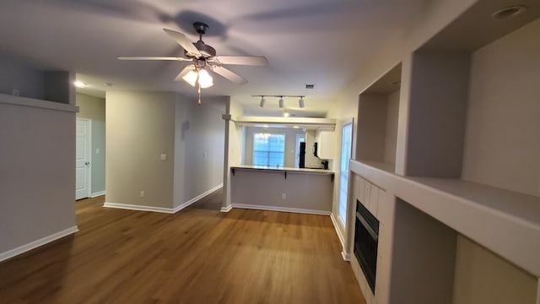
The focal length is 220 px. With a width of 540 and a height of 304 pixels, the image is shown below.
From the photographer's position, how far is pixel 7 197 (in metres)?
2.76

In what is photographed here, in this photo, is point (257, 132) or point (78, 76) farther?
point (257, 132)

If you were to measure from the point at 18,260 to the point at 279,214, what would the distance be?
12.6 ft

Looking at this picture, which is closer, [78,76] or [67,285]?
[67,285]

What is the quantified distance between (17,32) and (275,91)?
3212 millimetres

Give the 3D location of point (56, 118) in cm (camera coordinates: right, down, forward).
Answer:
(-310, -48, 325)

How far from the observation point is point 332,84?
11.7 feet

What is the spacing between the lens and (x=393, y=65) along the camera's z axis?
1.77m

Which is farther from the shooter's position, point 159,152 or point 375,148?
point 159,152

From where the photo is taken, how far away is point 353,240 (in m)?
2.79

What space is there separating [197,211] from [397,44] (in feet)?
14.6

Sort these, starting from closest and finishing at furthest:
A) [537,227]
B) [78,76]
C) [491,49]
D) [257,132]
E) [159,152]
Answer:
[537,227] < [491,49] < [78,76] < [159,152] < [257,132]

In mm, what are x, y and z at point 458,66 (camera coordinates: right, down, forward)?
(1162, -528, 1382)

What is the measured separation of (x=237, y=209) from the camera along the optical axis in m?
5.00

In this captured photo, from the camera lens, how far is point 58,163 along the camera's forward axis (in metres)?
3.32

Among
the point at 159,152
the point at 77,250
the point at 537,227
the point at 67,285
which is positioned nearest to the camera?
the point at 537,227

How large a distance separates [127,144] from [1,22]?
2909 millimetres

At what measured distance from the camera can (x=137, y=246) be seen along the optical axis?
316 centimetres

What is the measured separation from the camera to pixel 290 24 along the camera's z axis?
5.93ft

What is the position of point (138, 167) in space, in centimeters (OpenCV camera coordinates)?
(-271, 32, 463)

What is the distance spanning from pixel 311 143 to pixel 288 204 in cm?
363

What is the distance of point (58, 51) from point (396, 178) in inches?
145

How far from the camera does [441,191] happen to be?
3.33 feet
